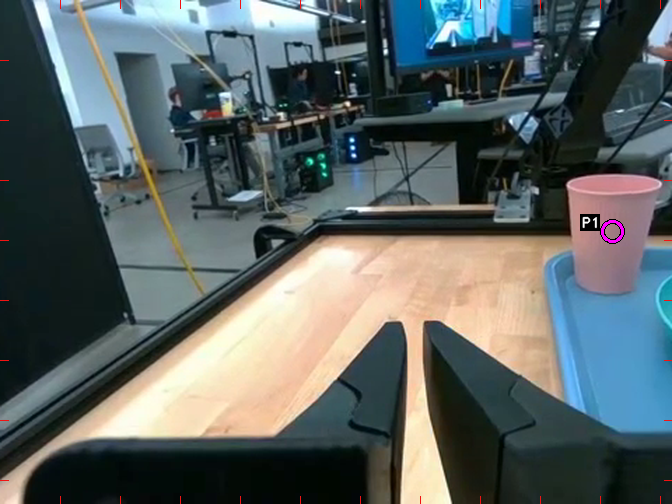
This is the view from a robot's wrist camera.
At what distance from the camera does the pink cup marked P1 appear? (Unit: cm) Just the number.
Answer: 43.0
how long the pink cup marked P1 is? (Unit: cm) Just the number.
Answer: 12.4
